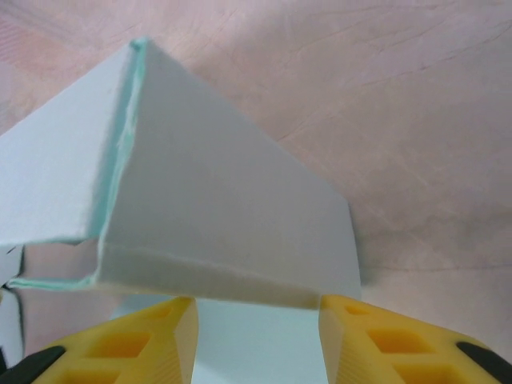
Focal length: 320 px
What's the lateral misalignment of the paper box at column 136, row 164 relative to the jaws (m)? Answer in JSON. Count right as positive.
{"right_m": -0.021}
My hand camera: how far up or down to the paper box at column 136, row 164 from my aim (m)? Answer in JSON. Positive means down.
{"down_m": -0.053}
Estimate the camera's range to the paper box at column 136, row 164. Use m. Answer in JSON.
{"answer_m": 0.054}
